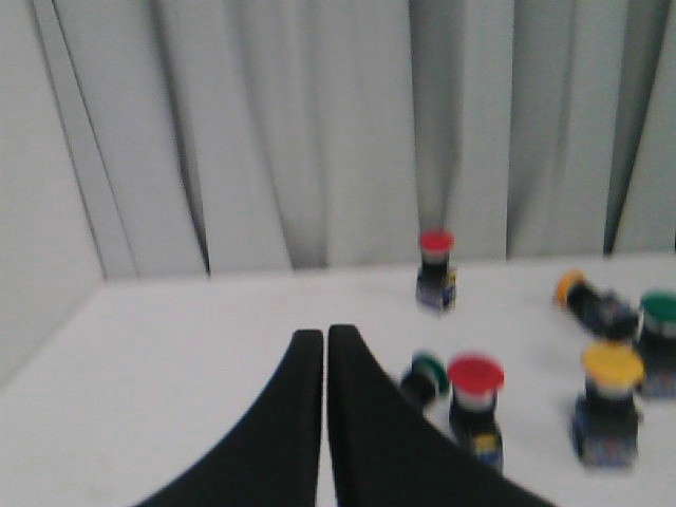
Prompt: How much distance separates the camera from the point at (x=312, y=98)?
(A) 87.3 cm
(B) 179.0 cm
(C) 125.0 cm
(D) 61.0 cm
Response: D

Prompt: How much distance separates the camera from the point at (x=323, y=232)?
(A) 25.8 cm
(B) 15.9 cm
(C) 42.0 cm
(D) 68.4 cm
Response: D

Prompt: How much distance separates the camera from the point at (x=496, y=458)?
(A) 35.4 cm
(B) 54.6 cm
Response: A

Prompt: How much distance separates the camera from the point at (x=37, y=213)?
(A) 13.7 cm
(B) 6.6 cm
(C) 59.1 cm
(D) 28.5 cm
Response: C

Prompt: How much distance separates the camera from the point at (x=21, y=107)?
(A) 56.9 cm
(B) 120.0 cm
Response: A

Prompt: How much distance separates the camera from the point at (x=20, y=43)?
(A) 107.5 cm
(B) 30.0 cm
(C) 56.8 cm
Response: C

